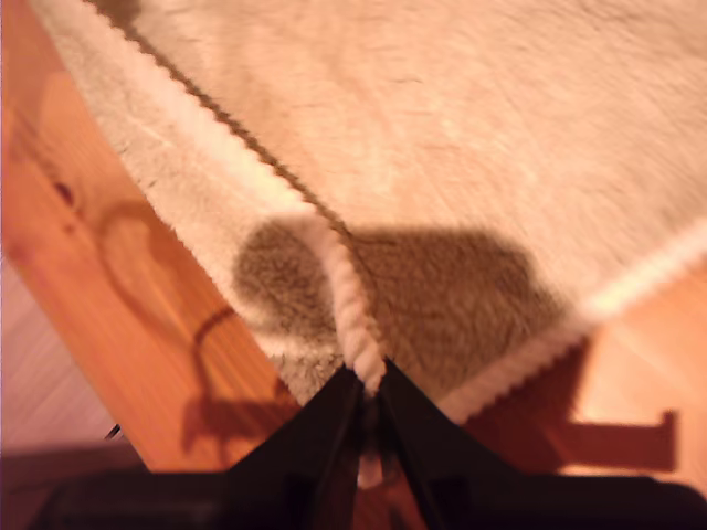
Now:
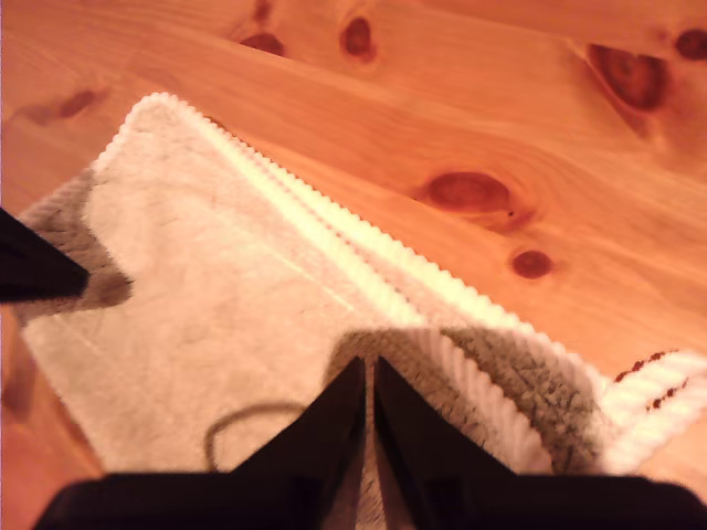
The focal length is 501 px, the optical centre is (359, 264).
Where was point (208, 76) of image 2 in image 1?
out of view
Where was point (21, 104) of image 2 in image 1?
out of view
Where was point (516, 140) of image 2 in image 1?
out of view
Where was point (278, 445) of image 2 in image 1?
on the gripper
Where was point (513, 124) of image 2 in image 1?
out of view
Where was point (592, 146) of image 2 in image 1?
out of view
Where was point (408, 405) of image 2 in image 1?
on the gripper
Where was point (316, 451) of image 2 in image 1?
on the gripper
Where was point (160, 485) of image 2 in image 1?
on the gripper
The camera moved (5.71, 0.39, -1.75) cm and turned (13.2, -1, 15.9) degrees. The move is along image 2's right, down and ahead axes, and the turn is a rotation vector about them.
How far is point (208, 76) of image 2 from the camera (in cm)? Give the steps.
Match in image 1: out of view, so can't triangulate
Estimated depth ≈ 29.7 cm
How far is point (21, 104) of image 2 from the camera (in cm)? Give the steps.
Match in image 1: out of view, so can't triangulate
Estimated depth ≈ 34.9 cm
